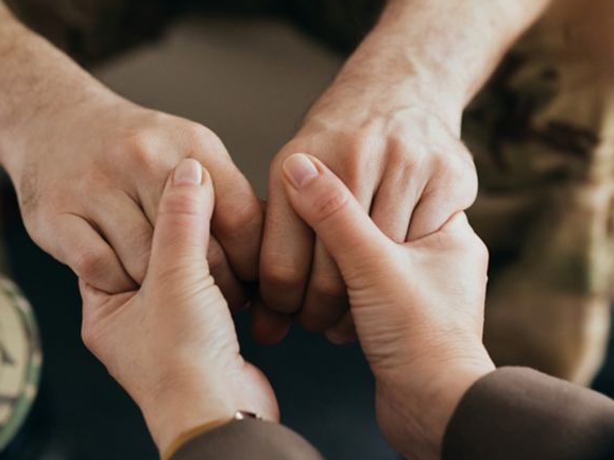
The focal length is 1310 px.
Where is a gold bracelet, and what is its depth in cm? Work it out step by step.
Location: (201, 431)
Opposite edges: (159, 459), (257, 413)
Size in pixels = sqrt((257 - 159)**2 + (459 - 413)**2) = 108 px
True size ~ 5.5 cm
Distance from the camera = focal length * true size / size in pixels = 1310 * 5.5 / 108 = 66.7 cm
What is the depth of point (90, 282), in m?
0.798
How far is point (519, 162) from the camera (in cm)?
96.8
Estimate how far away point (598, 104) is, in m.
0.938
